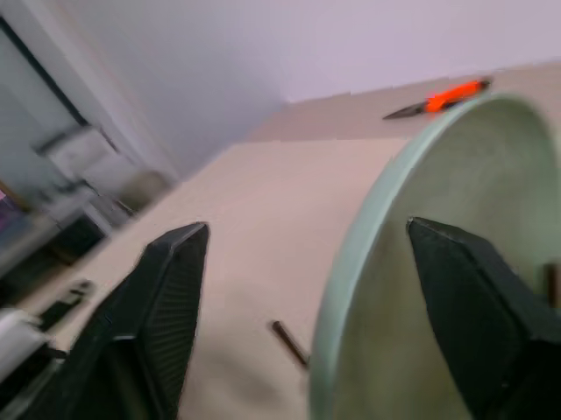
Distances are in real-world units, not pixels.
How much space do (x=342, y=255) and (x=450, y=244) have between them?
0.027 metres

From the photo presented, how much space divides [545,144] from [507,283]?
12.5 centimetres

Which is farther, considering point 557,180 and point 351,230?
point 557,180

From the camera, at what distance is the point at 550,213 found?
0.526 ft

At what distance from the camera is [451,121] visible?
0.103 m

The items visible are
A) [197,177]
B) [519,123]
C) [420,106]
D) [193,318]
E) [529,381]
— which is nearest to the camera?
[529,381]

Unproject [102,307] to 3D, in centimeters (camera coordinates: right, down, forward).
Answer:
(-3.2, 1.8, 6.3)

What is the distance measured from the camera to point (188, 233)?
0.087 metres

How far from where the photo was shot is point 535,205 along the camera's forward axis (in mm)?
159

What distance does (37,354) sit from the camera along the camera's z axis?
0.188 m

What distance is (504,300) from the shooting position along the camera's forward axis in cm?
6.2

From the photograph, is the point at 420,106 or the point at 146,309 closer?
the point at 146,309

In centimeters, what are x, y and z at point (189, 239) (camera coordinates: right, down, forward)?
(-2.1, 0.7, 8.5)

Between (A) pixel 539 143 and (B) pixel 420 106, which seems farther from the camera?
(B) pixel 420 106

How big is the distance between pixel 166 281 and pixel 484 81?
56.2 centimetres

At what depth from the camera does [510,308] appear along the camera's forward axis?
0.198 feet

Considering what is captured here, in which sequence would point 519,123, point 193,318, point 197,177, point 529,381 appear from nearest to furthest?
1. point 529,381
2. point 193,318
3. point 519,123
4. point 197,177

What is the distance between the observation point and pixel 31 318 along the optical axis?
0.195m

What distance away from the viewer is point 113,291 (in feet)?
0.219

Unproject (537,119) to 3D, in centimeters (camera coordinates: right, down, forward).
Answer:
(10.8, -3.7, 14.0)

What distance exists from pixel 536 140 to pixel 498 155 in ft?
0.072

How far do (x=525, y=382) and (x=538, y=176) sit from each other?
0.135 metres

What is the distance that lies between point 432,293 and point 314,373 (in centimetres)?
3.6
